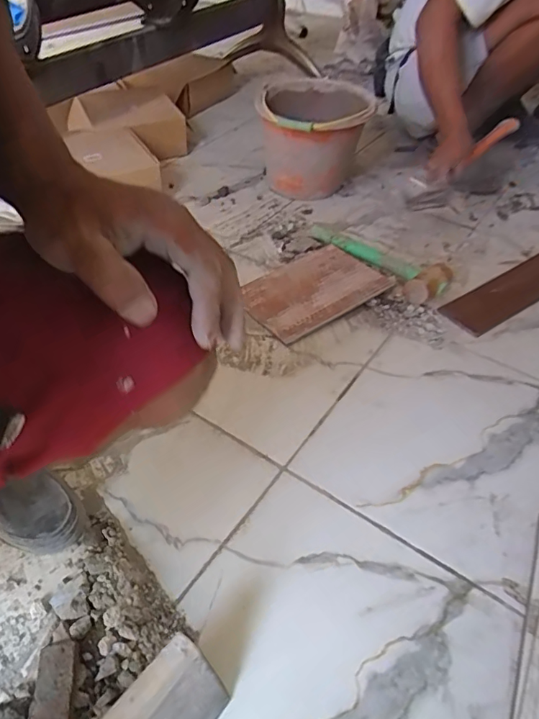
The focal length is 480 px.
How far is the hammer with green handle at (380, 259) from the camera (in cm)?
97.5
